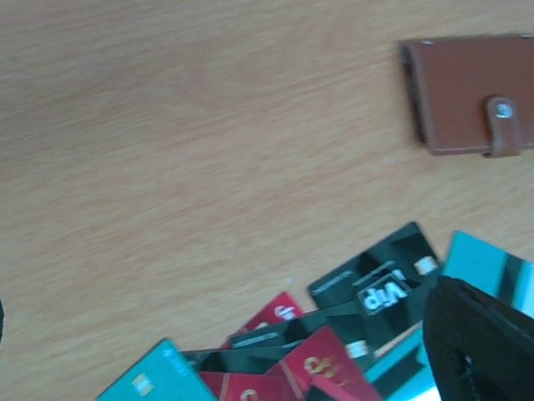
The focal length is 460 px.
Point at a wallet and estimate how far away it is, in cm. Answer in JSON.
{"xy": [489, 95], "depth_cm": 29.8}
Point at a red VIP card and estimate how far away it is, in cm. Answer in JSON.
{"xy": [251, 398], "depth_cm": 26.3}
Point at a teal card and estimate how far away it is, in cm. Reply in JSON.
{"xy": [160, 392], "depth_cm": 26.1}
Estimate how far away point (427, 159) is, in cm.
30.3
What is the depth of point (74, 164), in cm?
28.6
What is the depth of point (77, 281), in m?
0.27
